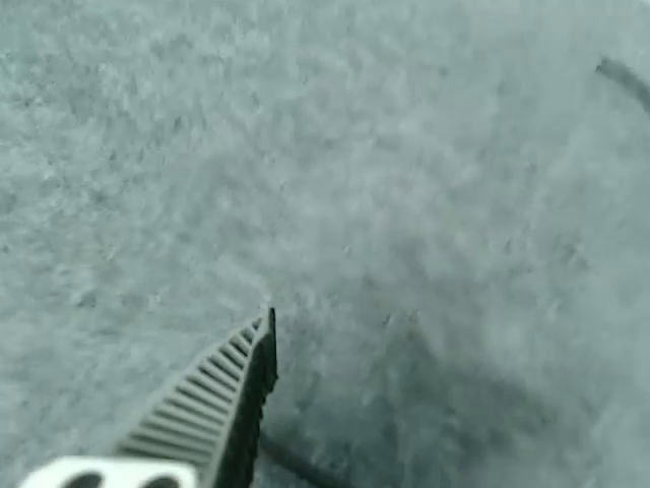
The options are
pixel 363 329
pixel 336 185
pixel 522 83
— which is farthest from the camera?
pixel 522 83

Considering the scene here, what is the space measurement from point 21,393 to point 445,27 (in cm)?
25.4

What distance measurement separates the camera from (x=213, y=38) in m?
0.204

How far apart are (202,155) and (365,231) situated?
72mm

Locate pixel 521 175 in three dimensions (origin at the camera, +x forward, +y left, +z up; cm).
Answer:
(22.6, -9.8, 3.4)

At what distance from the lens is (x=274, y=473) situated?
146 mm

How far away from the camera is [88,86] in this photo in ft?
0.587

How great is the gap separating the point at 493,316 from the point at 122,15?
20.1 centimetres

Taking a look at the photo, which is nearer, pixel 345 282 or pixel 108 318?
pixel 108 318

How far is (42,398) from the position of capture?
0.137 m

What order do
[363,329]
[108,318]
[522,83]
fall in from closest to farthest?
[108,318] < [363,329] < [522,83]

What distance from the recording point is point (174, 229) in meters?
0.168

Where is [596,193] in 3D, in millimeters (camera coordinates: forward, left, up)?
(236, -141, 26)

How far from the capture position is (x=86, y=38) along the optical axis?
0.612 feet

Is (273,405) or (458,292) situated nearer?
(273,405)

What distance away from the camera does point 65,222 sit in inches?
6.21

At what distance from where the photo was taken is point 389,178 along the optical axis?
0.663ft

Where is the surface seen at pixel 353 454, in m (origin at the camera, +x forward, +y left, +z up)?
(0.154, -0.010, -0.070)

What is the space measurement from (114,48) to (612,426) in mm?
255

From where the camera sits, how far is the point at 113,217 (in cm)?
16.3

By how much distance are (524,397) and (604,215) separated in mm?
110

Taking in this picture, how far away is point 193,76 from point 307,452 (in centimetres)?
15.3

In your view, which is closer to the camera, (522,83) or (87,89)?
(87,89)
